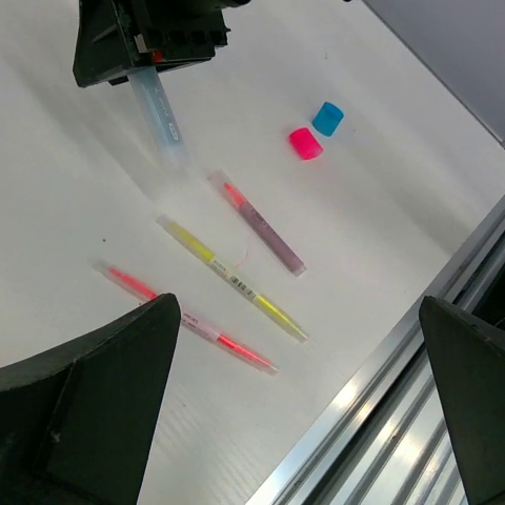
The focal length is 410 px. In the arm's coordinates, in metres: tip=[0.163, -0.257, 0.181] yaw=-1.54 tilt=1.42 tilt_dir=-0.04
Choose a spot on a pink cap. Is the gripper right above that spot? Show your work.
Pink cap: at (305, 144)
Spot straight below the gripper: (203, 399)
Offset right in the picture ≈ 0.067 m
Offset up in the picture ≈ 0.257 m
Picture right, in the arm's axes = (cos(yaw), sin(yaw)) = (cos(-1.54), sin(-1.54)) = (0.031, -1.000)
Picture up, in the arm's axes = (-sin(yaw), cos(yaw)) = (1.000, 0.031)
Move = offset right × picture right + offset up × picture up = 0.067 × (0.031, -1.000) + 0.257 × (1.000, 0.031) = (0.259, -0.059) m
New position = tip + move = (0.163, -0.257) + (0.259, -0.059) = (0.422, -0.316) m
Length of the move = √(0.259² + (-0.059)²) = 0.266 m
Lined up (within 0.02 m)? 0.266 ≥ 0.02, so no
